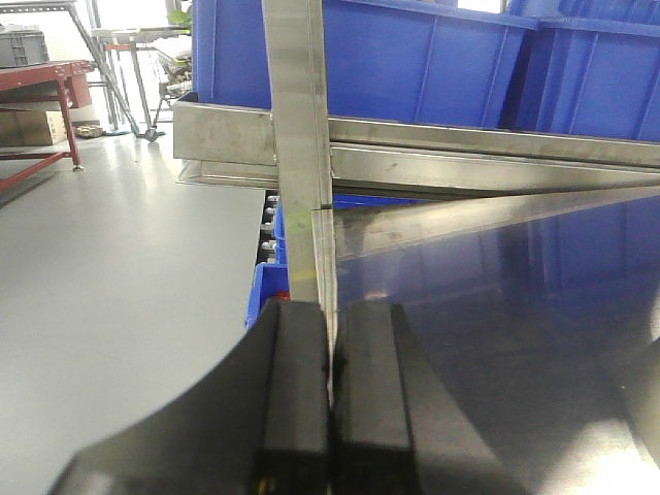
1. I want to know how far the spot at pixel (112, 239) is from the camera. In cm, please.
222.2
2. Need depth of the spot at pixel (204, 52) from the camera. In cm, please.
65.3
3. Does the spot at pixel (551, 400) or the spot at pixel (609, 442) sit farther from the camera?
spot at pixel (551, 400)
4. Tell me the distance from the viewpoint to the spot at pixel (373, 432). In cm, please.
7.4
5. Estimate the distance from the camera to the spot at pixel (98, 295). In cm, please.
176.4
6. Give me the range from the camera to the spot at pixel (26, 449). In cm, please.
117.9
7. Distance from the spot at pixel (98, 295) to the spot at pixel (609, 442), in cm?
176.5
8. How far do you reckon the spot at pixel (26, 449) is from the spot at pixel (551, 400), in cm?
126.6
